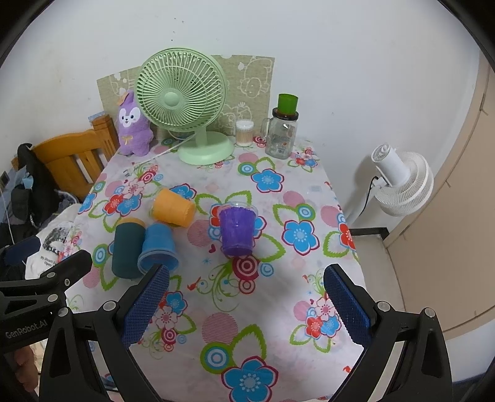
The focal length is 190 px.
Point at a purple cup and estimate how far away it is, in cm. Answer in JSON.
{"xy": [238, 216], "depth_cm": 32.6}
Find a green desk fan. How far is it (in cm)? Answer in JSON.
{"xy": [181, 85], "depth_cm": 30.4}
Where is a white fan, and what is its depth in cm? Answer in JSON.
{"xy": [404, 186], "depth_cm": 51.9}
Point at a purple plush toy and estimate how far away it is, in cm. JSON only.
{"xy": [135, 131], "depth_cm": 48.4}
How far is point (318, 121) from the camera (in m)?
0.593
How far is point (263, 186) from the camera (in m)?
0.470
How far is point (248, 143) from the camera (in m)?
0.582
